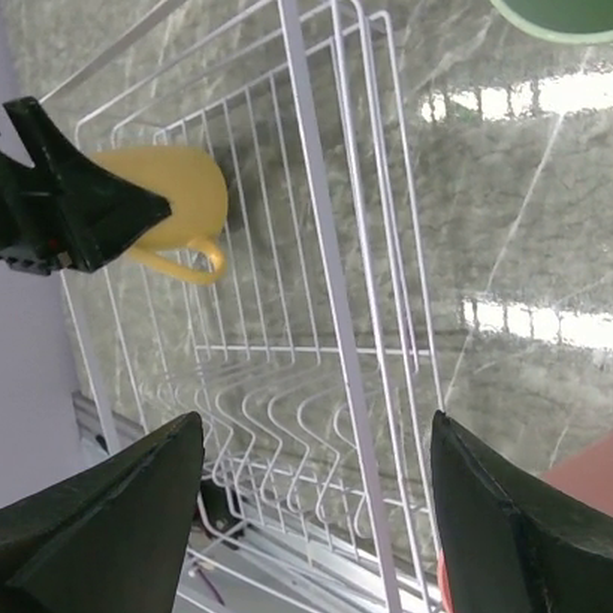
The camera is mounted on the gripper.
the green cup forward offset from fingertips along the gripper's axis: 10.1 cm
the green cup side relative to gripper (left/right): Right
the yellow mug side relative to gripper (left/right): Left
